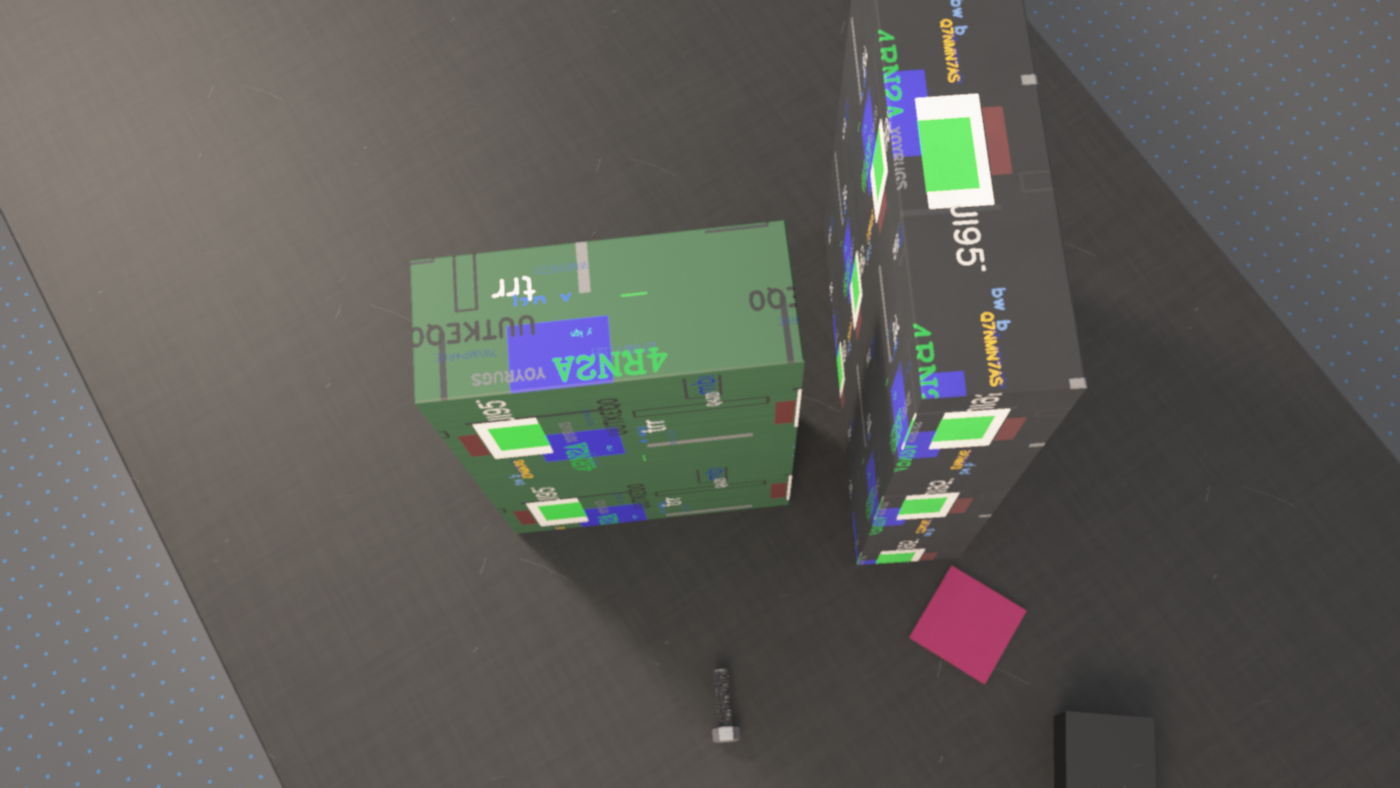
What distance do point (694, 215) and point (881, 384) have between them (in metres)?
0.273

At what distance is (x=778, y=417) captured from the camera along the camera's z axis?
0.583 m

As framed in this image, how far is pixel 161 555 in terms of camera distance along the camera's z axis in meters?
1.424

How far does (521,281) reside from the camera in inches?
20.93

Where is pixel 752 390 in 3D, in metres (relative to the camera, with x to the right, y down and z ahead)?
(0.022, -0.001, 0.544)

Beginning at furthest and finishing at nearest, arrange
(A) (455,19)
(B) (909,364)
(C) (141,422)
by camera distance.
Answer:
1. (A) (455,19)
2. (C) (141,422)
3. (B) (909,364)

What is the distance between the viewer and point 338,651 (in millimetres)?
724

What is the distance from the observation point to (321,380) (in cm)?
77.6

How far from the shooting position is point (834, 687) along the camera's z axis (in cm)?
70.8

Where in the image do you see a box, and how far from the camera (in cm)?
[615,373], 51.7 cm

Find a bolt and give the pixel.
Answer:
(724, 710)

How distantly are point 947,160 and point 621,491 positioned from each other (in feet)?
0.897

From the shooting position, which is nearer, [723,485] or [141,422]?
[723,485]

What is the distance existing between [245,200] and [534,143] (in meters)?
0.184

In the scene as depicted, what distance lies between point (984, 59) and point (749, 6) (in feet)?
1.263

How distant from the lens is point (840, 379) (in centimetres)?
75.4

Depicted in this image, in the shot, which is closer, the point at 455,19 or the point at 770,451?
the point at 770,451

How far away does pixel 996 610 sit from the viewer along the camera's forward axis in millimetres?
715

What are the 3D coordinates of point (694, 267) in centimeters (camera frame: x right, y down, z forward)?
(-0.2, -5.1, 53.1)
